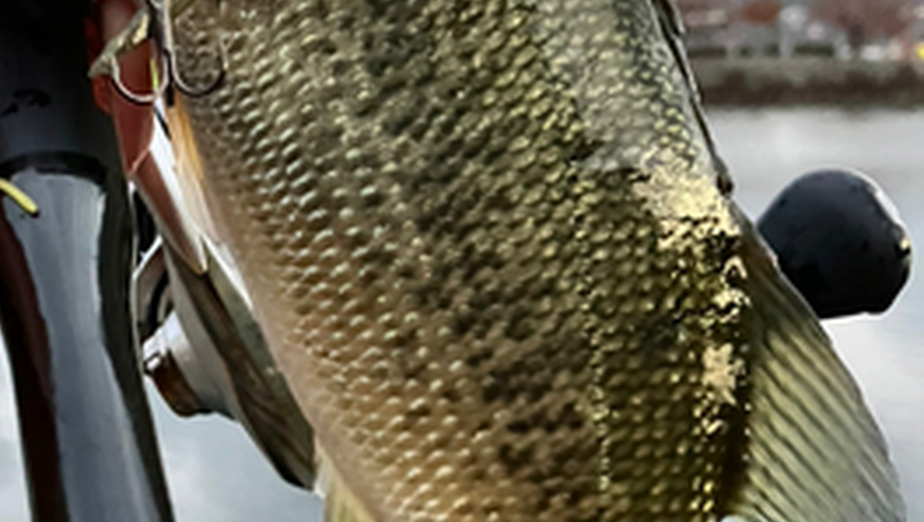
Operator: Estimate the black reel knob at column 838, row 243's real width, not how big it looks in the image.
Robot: Approximately 1.0 inches
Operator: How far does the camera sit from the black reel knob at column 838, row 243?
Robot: Approximately 9.0 inches
